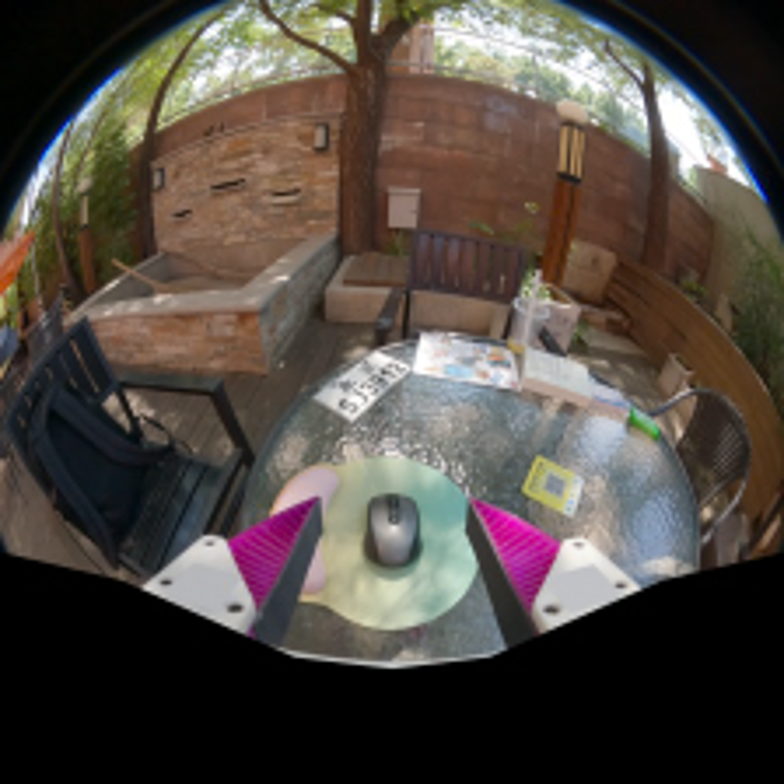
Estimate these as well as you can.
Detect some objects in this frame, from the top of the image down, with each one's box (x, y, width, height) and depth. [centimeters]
brown wooden chair: [374, 231, 158, 115]; 117.6 cm
clear plastic bottle: [508, 298, 42, 56]; 60.9 cm
paper map: [413, 332, 105, 56]; 61.9 cm
white book: [522, 346, 70, 60]; 55.4 cm
paper map: [315, 354, 95, 66]; 53.4 cm
green marker: [626, 406, 36, 35]; 48.3 cm
yellow card: [522, 455, 62, 63]; 38.7 cm
green mouse pad: [301, 458, 175, 172]; 26.5 cm
gray computer mouse: [364, 494, 56, 73]; 28.7 cm

